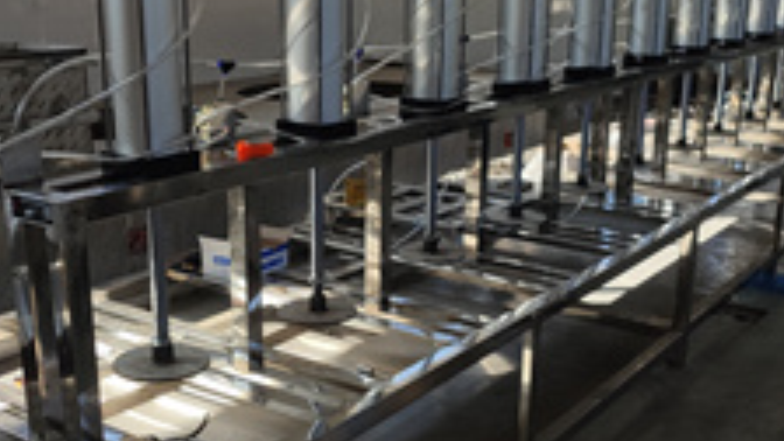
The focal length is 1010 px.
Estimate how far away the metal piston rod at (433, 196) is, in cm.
294.8
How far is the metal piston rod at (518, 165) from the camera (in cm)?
335.7
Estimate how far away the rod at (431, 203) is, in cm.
294.8
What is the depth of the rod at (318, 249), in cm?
253.8
